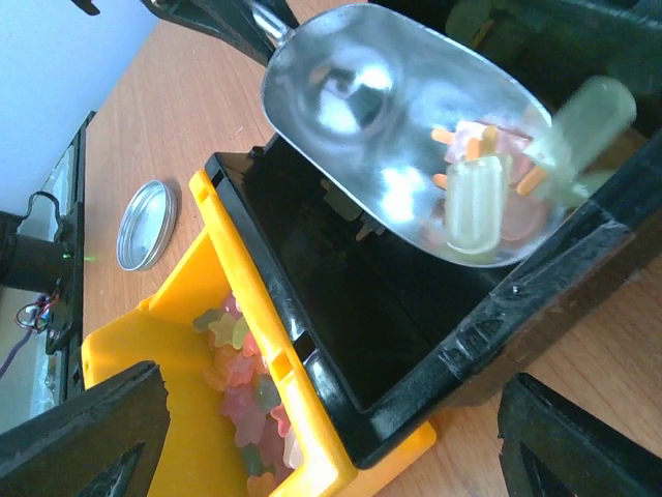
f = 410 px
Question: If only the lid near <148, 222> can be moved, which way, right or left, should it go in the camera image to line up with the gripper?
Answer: right

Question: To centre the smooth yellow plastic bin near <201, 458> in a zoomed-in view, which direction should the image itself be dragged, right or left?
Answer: right

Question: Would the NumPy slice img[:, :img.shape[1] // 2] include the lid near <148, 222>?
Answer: yes

